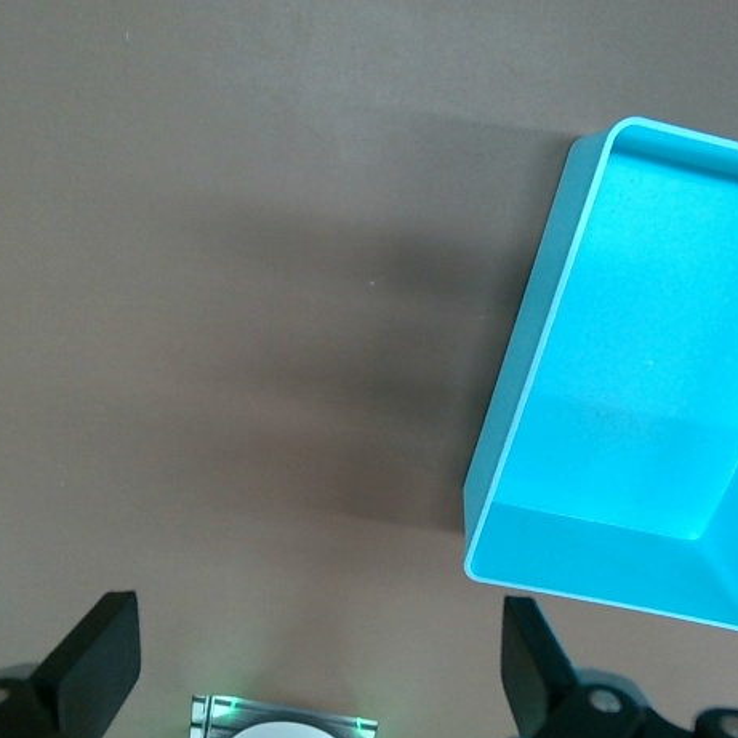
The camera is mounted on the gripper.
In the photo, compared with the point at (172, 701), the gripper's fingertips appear higher.
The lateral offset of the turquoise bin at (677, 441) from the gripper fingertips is 273 mm right.
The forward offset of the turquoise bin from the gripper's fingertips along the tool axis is 347 mm.
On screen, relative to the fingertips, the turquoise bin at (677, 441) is higher.
